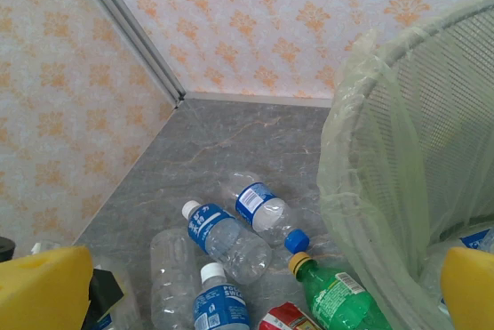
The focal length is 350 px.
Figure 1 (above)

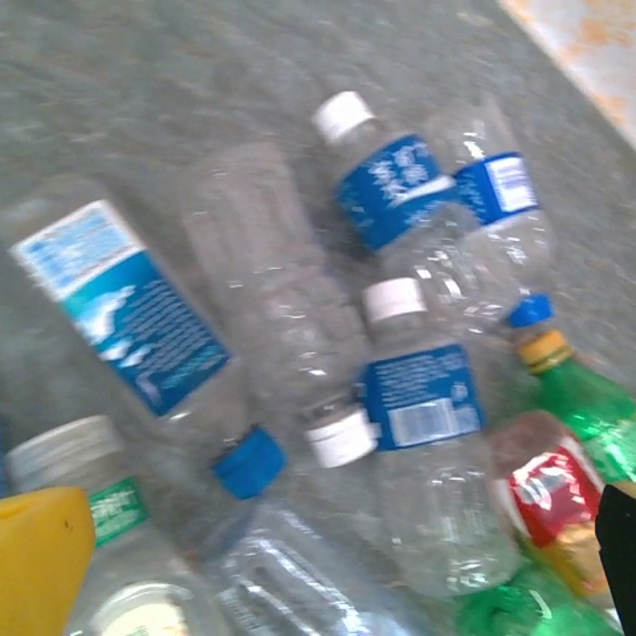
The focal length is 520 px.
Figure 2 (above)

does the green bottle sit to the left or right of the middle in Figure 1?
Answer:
Right.
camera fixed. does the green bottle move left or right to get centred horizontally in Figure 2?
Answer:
Left.
